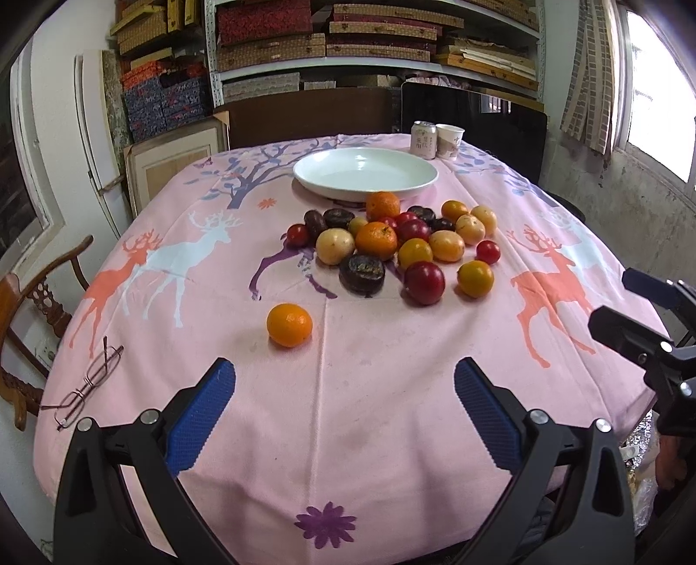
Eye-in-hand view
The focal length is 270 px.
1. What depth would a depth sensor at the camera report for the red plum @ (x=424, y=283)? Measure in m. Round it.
0.23 meters
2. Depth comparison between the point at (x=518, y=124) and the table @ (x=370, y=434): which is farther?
The point at (x=518, y=124)
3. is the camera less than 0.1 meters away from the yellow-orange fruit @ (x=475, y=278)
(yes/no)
No
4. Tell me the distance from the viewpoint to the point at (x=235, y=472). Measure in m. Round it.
0.13 meters
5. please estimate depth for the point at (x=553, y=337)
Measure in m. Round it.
0.20 meters
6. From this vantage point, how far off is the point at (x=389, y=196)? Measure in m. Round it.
0.32 meters
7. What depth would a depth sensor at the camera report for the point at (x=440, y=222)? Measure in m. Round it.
0.32 meters
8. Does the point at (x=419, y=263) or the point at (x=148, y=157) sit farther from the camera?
The point at (x=148, y=157)
